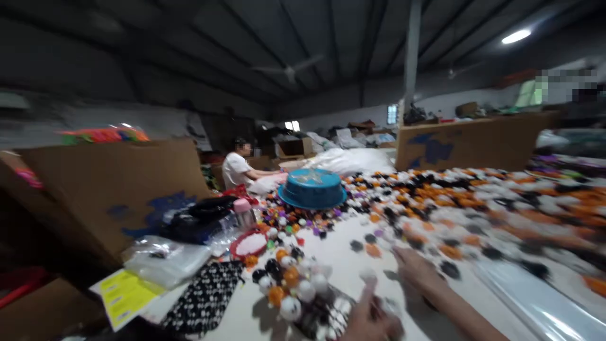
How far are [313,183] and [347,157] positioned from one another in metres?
0.65

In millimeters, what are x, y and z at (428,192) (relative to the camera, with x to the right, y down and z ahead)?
(666, 142, 770)

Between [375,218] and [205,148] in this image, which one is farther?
[205,148]

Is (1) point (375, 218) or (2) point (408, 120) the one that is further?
(2) point (408, 120)

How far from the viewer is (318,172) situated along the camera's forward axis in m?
0.84

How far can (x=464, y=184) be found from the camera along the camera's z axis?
736 mm

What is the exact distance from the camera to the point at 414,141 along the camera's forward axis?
1.09 metres

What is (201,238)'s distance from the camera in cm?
60.9

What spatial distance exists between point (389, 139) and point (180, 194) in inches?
146.22

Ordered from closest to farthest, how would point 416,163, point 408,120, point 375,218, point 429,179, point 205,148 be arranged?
1. point 375,218
2. point 429,179
3. point 416,163
4. point 408,120
5. point 205,148

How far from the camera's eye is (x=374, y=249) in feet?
1.69

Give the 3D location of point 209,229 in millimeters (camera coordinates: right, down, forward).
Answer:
(-375, 329, 635)

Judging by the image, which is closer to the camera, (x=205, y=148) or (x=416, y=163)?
(x=416, y=163)

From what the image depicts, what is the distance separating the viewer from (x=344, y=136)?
12.101ft

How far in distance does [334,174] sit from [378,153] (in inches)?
24.17

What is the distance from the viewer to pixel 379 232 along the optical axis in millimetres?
587

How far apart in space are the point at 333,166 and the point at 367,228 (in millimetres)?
647

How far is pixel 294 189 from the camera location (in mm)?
751

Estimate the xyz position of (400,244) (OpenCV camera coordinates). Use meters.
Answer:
(0.358, 0.342, 0.528)

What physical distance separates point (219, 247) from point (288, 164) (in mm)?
1320

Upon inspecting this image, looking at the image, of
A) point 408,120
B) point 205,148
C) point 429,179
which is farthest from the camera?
point 205,148

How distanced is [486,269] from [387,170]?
69.0 centimetres

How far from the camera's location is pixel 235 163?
141.2 cm
